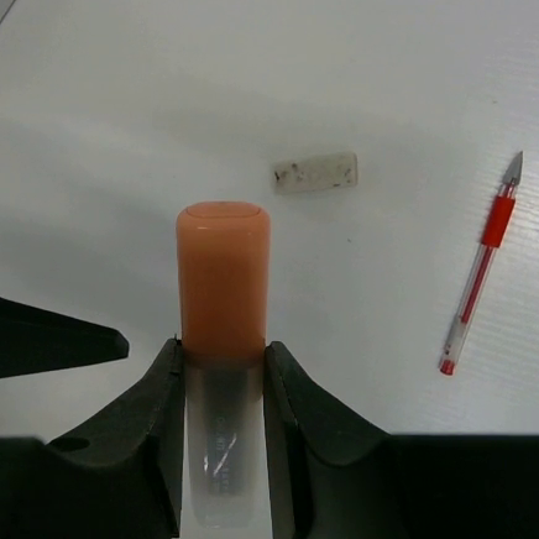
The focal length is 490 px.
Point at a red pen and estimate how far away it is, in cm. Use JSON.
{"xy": [503, 204], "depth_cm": 27.7}
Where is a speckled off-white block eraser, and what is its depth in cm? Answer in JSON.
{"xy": [314, 173], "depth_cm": 31.4}
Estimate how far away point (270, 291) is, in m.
0.350
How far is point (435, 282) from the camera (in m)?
0.304
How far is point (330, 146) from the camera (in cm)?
31.6
